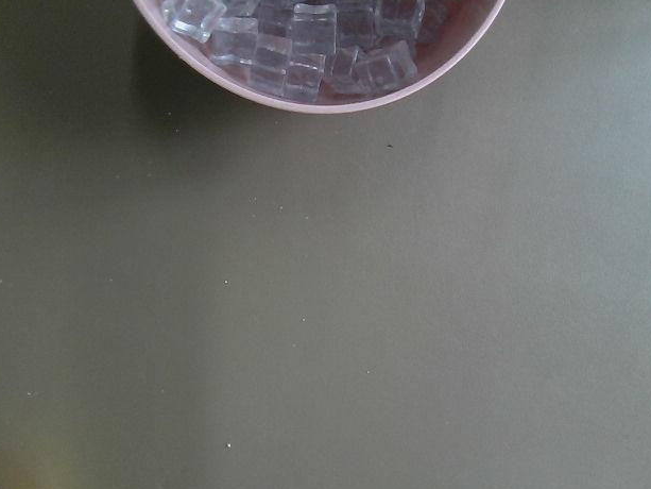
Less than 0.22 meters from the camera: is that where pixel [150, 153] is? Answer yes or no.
no
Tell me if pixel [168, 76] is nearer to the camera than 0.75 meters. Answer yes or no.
yes
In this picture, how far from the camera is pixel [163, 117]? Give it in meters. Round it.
It's roughly 0.32 meters from the lens.
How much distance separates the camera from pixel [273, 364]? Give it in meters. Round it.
The camera is 0.34 meters from pixel [273, 364].
